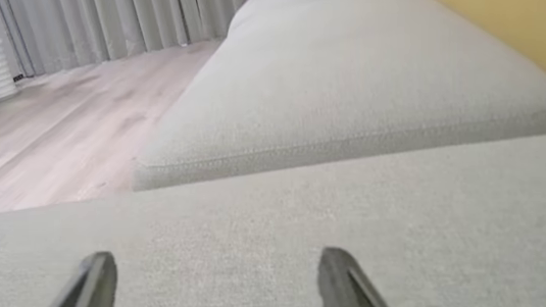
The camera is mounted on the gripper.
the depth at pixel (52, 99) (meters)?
Approximately 2.890m.

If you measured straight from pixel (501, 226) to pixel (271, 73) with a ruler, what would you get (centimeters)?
About 54.5cm.

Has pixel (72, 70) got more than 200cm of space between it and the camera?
Yes

